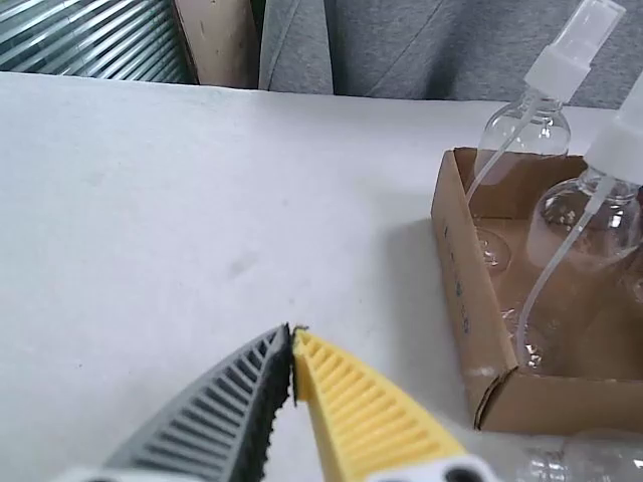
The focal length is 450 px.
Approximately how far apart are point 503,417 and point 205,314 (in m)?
0.190

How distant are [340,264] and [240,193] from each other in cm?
12.0

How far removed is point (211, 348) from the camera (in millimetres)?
286

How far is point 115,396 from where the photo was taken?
0.263 meters

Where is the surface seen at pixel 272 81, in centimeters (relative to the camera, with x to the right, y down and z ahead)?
(-6.3, -20.4, 57.3)

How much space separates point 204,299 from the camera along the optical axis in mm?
313

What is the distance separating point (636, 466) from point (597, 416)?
33 millimetres

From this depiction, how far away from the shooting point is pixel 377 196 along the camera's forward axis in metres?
0.397

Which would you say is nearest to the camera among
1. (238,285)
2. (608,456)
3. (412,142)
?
(608,456)

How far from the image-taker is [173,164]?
429 millimetres

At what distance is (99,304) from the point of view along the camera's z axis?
0.310m

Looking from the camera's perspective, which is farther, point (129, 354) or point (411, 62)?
point (411, 62)

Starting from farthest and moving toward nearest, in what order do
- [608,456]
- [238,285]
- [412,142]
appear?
1. [412,142]
2. [238,285]
3. [608,456]

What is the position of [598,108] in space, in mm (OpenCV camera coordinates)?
(335, -164, 553)

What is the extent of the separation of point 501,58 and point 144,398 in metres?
0.509

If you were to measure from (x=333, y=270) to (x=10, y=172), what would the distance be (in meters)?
0.324

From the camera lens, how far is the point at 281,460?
232mm

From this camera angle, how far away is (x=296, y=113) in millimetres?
499

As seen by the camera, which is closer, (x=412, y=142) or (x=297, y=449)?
(x=297, y=449)

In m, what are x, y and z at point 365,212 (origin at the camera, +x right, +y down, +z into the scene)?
(0.036, -0.026, 0.382)

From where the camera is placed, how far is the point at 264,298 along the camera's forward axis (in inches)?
12.35

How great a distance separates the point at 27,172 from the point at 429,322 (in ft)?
1.261

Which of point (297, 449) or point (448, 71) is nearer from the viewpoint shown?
point (297, 449)
